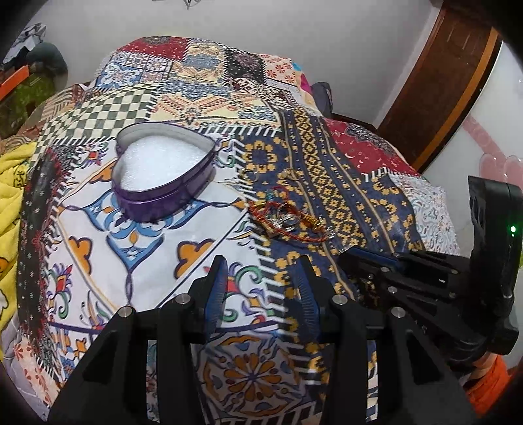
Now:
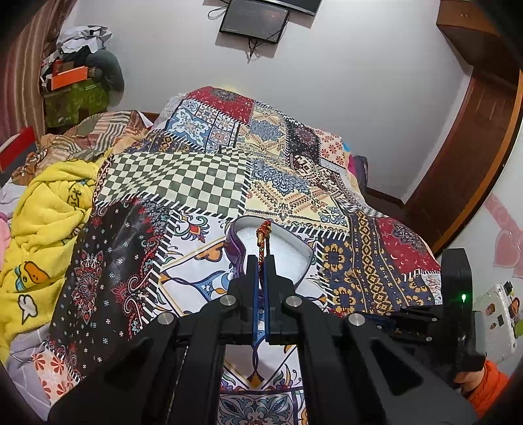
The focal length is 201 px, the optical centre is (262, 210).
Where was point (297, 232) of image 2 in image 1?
[207, 133]
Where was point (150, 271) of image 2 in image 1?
[52, 208]
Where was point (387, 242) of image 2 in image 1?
[339, 141]
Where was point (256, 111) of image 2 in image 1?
[192, 47]
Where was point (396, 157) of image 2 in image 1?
[361, 81]
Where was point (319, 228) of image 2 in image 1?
[236, 125]
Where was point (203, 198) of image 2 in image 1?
[108, 126]
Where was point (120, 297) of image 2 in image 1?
[37, 245]
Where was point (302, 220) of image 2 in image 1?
[214, 119]
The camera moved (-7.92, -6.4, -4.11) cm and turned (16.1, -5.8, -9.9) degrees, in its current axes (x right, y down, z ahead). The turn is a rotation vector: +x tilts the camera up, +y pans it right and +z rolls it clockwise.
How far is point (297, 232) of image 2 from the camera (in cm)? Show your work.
In image 1: (207, 133)
Lens distortion: too large to triangulate
Estimated depth ≈ 27.9 cm
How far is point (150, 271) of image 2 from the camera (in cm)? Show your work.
In image 1: (52, 208)
Lens distortion: too large to triangulate
Estimated depth ≈ 17.5 cm
